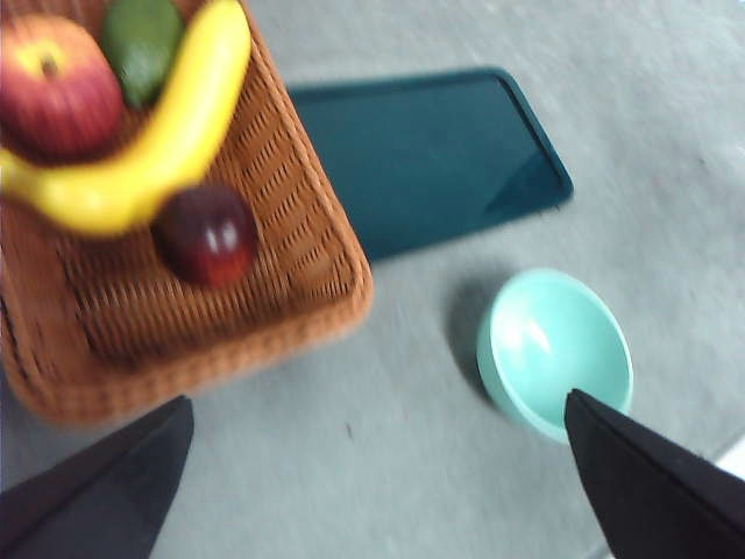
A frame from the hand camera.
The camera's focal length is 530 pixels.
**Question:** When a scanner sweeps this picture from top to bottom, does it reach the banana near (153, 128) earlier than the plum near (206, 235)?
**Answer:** Yes

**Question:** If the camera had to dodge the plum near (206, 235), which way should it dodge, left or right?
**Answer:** Right

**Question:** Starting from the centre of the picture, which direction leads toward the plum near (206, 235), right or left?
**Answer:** Left

